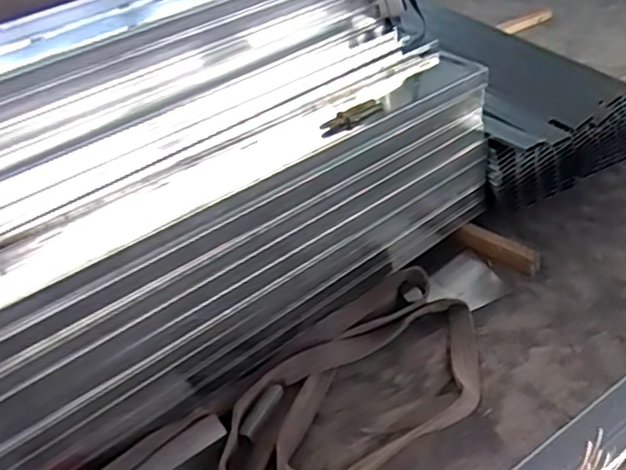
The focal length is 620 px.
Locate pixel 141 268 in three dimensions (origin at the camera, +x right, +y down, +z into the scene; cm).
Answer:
(-39.1, 7.5, 144.9)

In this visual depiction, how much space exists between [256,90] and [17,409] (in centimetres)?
102.8

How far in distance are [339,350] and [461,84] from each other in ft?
2.894

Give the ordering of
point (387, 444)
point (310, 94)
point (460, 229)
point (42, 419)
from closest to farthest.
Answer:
1. point (42, 419)
2. point (387, 444)
3. point (310, 94)
4. point (460, 229)

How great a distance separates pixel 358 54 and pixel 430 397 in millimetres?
1088

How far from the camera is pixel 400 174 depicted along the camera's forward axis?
185.6 centimetres

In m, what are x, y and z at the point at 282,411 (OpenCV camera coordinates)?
(-0.081, 0.485, 1.748)

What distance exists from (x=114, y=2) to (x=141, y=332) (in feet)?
3.542

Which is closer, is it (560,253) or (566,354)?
(566,354)

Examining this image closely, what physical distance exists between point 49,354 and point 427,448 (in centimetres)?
92.9

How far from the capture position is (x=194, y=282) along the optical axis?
1.560 m

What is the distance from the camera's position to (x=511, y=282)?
2117 mm

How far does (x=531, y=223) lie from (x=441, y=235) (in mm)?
413

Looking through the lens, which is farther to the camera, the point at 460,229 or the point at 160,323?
the point at 460,229

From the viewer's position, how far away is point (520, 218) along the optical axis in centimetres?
227.3

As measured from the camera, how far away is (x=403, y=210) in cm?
194.7

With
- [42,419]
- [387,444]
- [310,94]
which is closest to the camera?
[42,419]

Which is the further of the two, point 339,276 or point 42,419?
point 339,276

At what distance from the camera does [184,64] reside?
179.0 cm

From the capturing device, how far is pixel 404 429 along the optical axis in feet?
5.386

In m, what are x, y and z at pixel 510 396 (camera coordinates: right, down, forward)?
(0.539, 0.439, 1.696)

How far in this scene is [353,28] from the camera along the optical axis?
6.793 ft

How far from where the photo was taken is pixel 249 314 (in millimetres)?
1713
